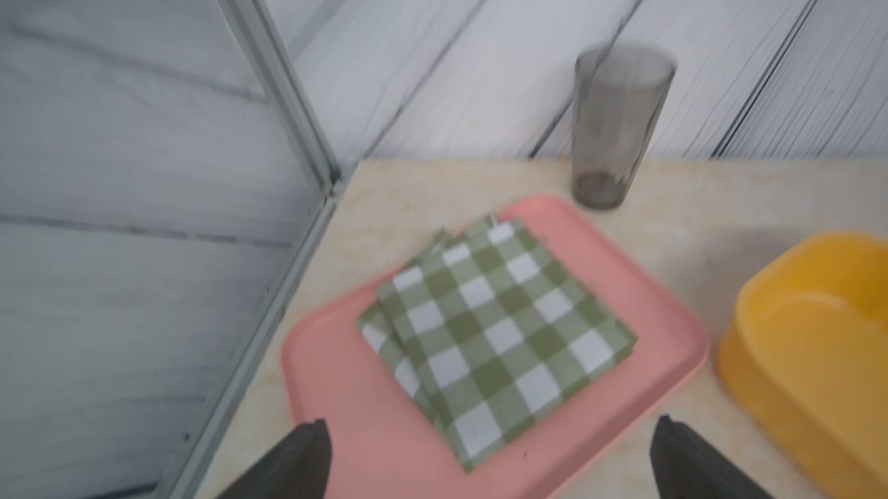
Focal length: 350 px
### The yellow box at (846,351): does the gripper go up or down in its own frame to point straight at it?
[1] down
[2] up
1

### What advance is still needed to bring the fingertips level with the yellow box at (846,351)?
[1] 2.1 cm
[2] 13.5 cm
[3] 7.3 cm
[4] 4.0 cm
2

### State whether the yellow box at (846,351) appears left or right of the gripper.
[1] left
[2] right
2

